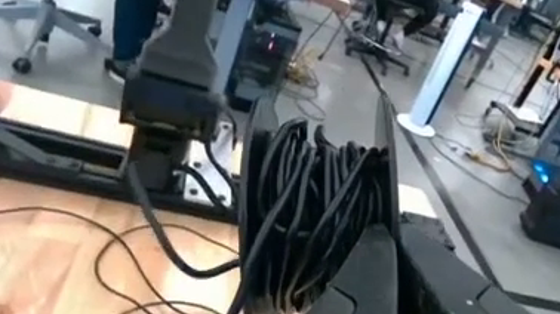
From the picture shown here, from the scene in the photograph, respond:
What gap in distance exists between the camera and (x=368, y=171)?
0.405 ft

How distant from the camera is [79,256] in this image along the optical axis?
44.1 centimetres

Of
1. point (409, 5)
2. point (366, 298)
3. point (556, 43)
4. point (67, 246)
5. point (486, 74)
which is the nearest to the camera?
point (366, 298)

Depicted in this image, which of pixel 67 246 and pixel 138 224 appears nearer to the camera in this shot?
pixel 67 246

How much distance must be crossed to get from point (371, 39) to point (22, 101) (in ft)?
13.40

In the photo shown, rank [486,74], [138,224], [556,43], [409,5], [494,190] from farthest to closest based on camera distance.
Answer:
[486,74] > [409,5] > [556,43] > [494,190] > [138,224]

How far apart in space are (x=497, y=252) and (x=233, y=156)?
207.1 cm

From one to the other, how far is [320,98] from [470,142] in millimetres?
1194

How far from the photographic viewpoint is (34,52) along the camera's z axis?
2479mm

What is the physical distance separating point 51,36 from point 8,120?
2.39m

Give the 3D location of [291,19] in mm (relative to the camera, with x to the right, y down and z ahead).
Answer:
(68, -713, 2512)

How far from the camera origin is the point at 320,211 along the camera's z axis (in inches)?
4.86

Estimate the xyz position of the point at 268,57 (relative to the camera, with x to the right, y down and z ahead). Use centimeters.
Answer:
(-4.8, -52.9, 256.9)

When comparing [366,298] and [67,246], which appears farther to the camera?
[67,246]

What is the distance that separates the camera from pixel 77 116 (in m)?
0.62

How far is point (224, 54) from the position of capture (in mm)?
2100

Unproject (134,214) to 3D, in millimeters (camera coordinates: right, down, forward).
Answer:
(-145, 58, 507)

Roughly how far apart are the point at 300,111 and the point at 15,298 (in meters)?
2.60

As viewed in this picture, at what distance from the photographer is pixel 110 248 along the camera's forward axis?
18.11 inches

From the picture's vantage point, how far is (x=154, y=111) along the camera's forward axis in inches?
18.29

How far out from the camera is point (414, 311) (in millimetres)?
80

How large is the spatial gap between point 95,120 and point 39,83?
1.85 metres

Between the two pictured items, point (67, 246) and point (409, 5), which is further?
point (409, 5)
